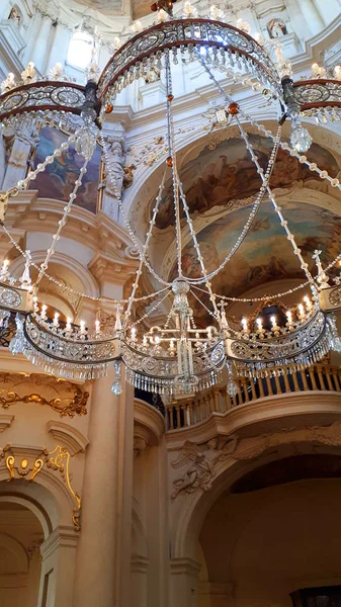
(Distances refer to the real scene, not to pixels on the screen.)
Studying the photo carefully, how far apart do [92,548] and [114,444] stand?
4.41 feet

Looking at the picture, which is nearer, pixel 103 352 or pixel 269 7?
pixel 103 352

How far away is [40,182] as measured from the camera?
377 inches

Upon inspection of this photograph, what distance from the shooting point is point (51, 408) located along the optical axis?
7297 mm

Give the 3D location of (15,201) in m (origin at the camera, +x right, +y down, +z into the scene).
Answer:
(-2.50, -1.64, 8.55)

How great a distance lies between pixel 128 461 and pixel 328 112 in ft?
16.4

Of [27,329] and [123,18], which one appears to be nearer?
[27,329]

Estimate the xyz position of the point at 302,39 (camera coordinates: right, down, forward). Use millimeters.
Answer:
(2819, -5650, 11336)

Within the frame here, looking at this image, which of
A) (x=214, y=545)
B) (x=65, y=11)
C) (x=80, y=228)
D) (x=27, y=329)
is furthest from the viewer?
(x=65, y=11)

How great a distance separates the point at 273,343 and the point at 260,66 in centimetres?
271

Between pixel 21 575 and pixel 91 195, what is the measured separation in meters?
7.28

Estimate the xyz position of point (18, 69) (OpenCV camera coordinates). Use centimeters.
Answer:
(-294, -454, 1025)

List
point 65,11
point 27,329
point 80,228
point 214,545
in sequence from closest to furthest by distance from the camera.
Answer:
1. point 27,329
2. point 80,228
3. point 214,545
4. point 65,11

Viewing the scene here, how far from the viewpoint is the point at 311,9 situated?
38.5 ft

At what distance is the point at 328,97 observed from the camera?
507 cm

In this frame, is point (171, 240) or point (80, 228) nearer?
point (80, 228)

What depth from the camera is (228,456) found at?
9.24 metres

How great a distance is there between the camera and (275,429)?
30.2 ft

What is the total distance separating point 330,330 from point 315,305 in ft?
0.99

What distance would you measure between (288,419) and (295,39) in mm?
8068

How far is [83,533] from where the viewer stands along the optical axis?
21.1 ft

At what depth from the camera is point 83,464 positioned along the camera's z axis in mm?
7047

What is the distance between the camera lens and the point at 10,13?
37.2 ft
